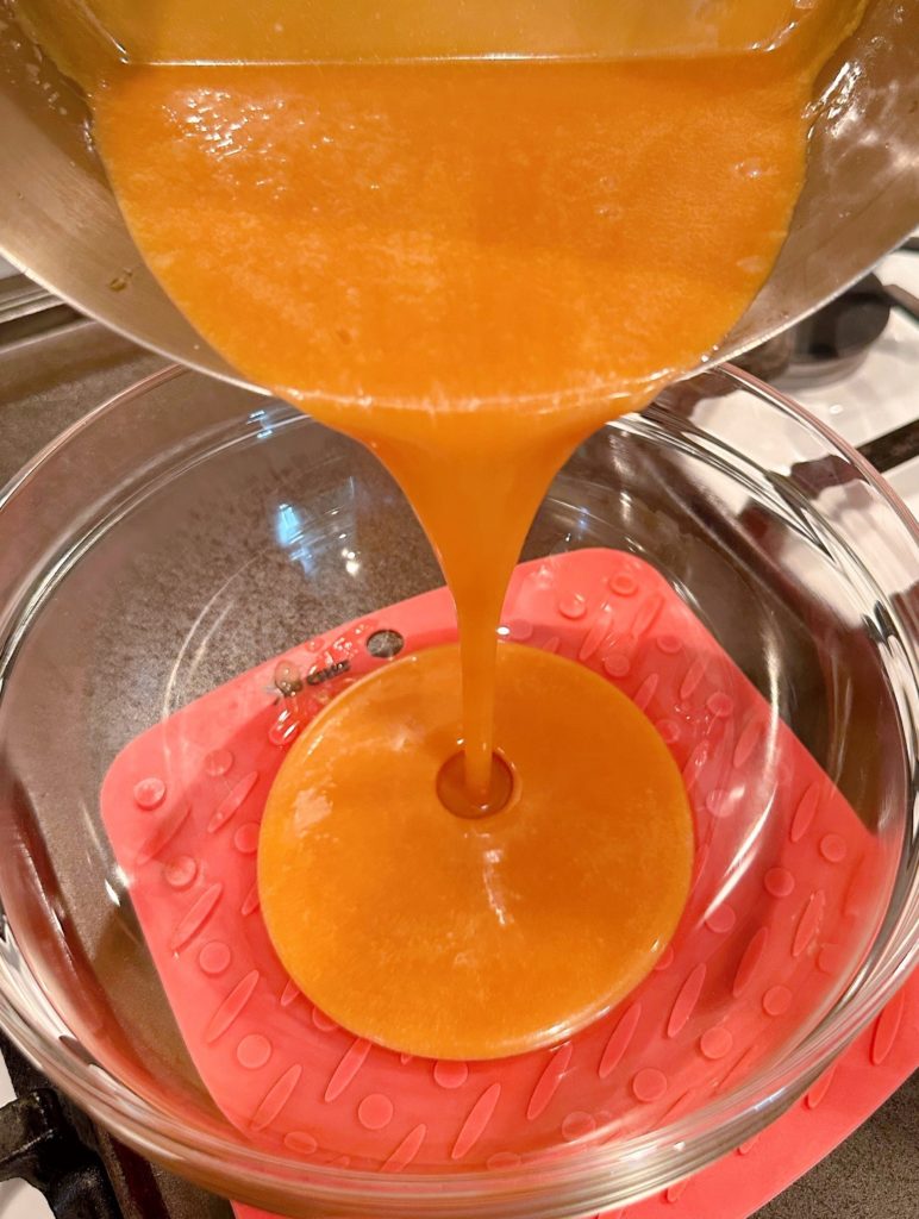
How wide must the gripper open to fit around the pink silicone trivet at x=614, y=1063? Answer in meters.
0.170 meters

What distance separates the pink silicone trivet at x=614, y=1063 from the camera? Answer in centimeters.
34.9 centimeters

